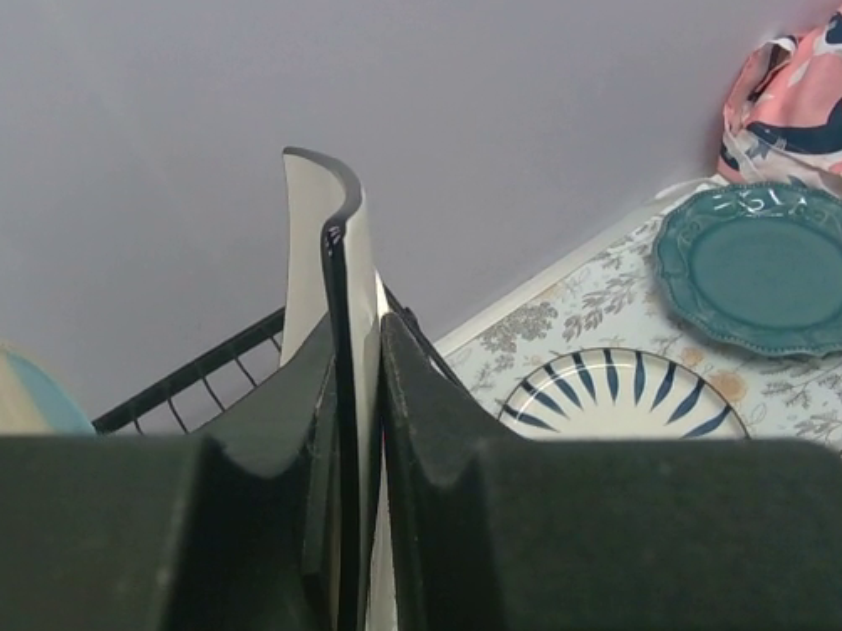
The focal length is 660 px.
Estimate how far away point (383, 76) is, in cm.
47.3
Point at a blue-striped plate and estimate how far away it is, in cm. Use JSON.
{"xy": [611, 393], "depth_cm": 57.2}
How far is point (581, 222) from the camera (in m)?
0.685
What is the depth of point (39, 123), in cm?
37.6
